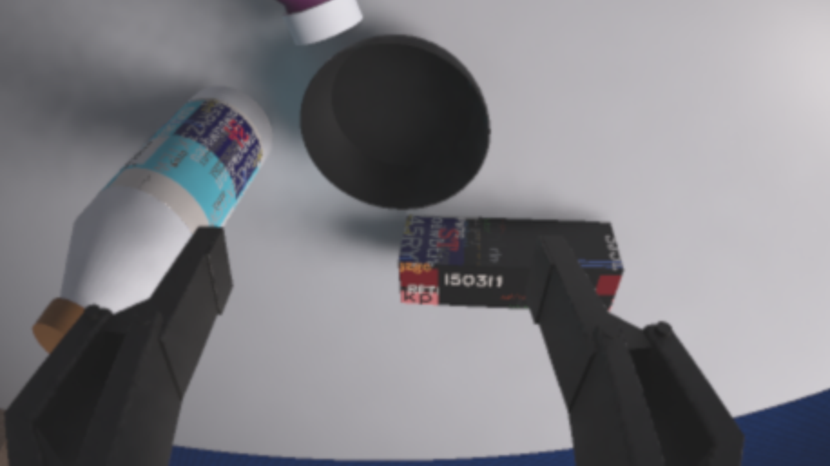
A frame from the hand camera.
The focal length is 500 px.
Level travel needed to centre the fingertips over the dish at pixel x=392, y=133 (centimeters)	0.8 centimetres
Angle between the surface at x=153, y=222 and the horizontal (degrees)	89 deg
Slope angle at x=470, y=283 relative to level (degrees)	0 deg
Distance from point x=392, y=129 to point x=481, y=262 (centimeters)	8.1 centimetres
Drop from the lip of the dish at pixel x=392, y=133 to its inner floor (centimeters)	2.8 centimetres
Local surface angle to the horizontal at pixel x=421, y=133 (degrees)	0 deg
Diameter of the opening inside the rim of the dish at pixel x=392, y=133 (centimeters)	8.4 centimetres
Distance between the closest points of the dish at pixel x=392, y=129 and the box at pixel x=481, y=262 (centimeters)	2.8 centimetres
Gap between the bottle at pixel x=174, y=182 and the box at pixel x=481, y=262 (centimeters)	8.6 centimetres
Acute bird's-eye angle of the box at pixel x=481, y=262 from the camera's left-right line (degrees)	2 deg
